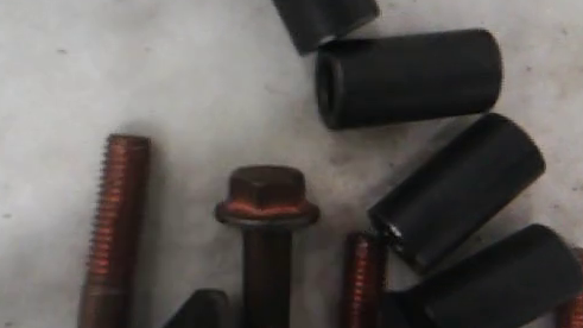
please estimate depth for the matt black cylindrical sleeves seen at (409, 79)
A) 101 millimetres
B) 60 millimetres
A)
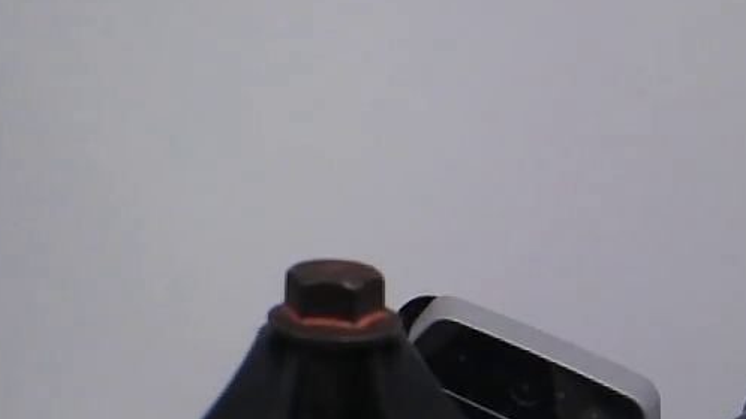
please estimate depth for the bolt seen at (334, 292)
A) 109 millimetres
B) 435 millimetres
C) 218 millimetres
A)
